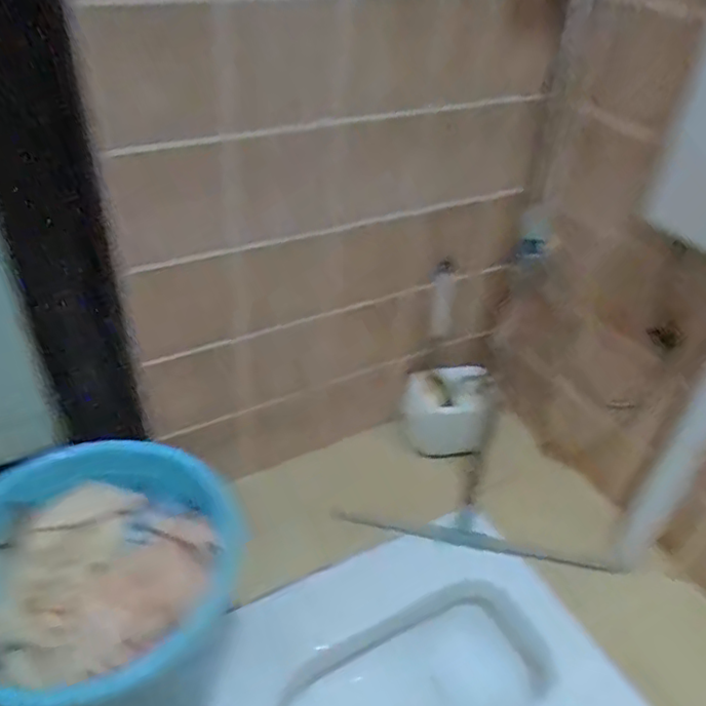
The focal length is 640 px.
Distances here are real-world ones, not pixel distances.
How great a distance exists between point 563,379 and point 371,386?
34.4cm

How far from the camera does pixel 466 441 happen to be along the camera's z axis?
1.201 m

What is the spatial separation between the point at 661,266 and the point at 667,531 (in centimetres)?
41.2

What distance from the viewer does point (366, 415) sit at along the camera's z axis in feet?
4.075

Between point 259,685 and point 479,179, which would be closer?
point 259,685

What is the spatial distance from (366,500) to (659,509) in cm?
65.7

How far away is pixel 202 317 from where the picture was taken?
89.3 centimetres

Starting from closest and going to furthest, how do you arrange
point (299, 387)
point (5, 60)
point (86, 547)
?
point (5, 60) → point (86, 547) → point (299, 387)

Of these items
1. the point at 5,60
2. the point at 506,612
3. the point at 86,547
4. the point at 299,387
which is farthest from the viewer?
the point at 299,387

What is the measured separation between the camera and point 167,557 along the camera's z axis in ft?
2.455

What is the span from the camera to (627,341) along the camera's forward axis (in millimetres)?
1041

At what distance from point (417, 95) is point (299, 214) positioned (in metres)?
0.260

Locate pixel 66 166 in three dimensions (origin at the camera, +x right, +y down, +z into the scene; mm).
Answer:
(-233, -152, 521)

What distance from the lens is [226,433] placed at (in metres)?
1.090

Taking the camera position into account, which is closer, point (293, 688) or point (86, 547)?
point (86, 547)

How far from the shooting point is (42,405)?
916 mm

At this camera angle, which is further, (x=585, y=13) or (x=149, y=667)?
(x=585, y=13)

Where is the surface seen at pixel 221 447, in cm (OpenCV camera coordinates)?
(-22.8, 16.4, 110.9)

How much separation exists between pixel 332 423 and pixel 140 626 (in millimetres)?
567

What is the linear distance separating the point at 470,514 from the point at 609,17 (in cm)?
79.8

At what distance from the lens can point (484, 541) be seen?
1.068m

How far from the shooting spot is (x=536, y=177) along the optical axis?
3.435 ft

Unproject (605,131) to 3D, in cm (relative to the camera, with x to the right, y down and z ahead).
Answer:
(39.3, -34.4, 99.5)
